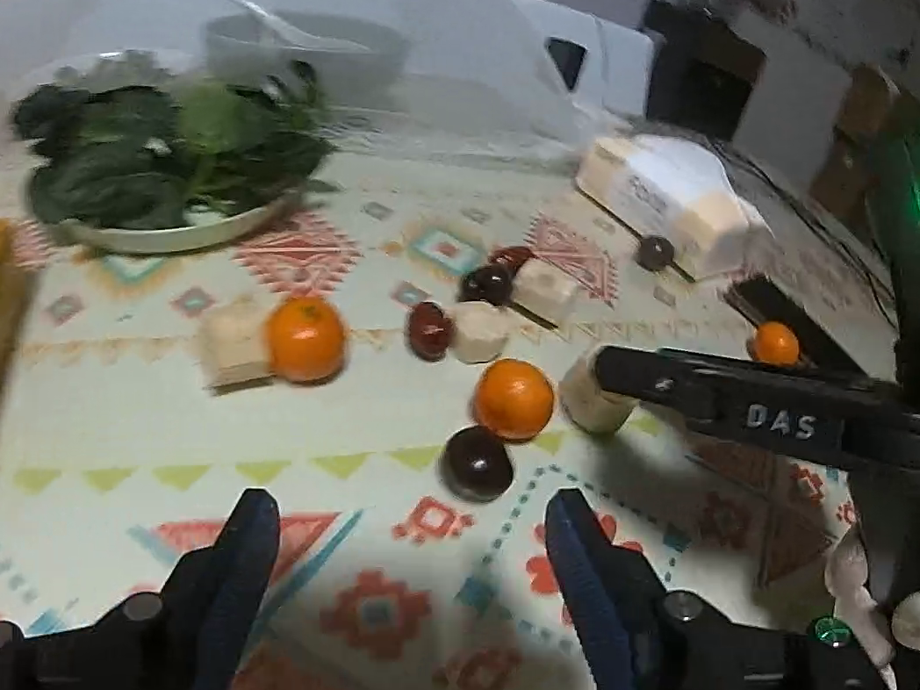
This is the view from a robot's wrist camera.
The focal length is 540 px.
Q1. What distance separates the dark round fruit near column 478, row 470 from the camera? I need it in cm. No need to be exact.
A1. 19

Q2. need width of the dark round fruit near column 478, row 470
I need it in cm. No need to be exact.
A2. 3

